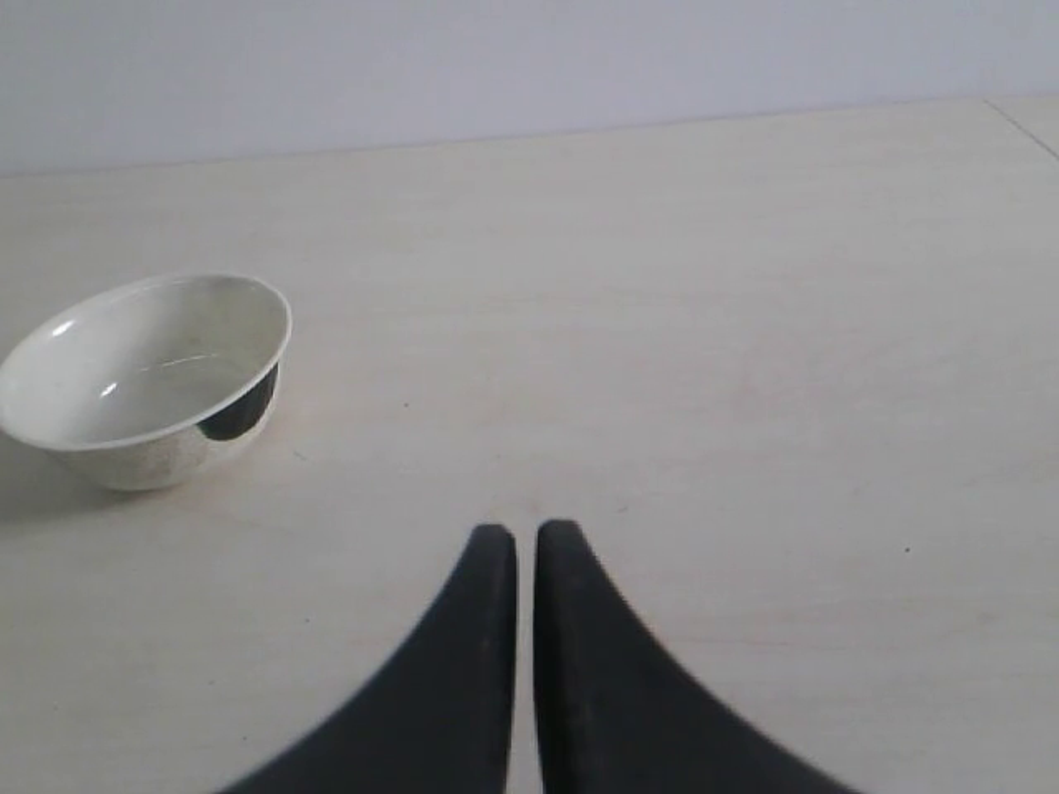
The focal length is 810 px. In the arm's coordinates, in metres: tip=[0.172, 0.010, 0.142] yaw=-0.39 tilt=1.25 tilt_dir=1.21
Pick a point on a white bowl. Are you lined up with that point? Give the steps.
White bowl: at (144, 381)
Where the gripper would land if it went straight down: below the image
Offset right in the image ≈ -0.201 m
Offset up in the image ≈ 0.242 m
Image right, in the arm's axes = (cos(yaw), sin(yaw)) = (cos(-0.39), sin(-0.39)) = (0.925, -0.380)
Image up, in the arm's axes = (-sin(yaw), cos(yaw)) = (0.380, 0.925)
Move = offset right · image right + offset up · image up = -0.201 · (0.925, -0.380) + 0.242 · (0.380, 0.925) = (-0.094, 0.300) m
Goal = tip + move = (0.172, 0.010) + (-0.094, 0.300) = (0.078, 0.310) m
Length of the move = √((-0.094)² + 0.300²) = 0.314 m
Lined up (within 0.02 m)? 0.314 ≥ 0.02, so no
